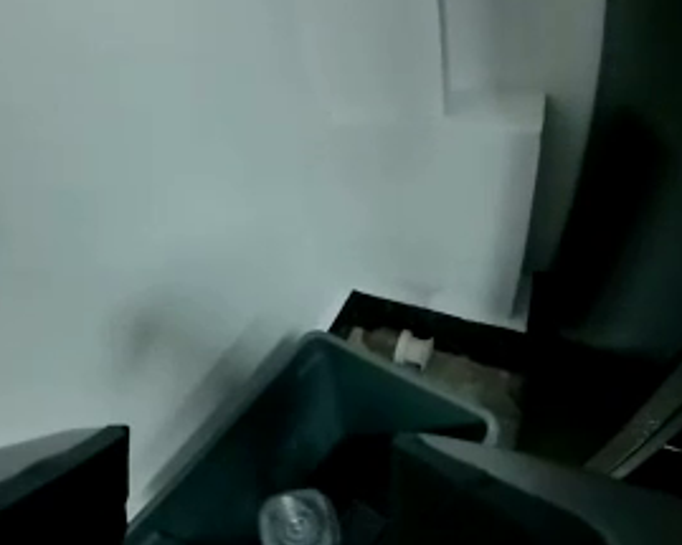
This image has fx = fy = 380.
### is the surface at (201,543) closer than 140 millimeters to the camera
no

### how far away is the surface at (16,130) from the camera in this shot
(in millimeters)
164 millimeters

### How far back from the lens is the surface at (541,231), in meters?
0.539 meters

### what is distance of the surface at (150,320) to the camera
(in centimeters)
30.0 centimeters

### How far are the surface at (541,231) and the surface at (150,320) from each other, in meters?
0.519 meters

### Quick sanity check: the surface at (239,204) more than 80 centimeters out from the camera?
no

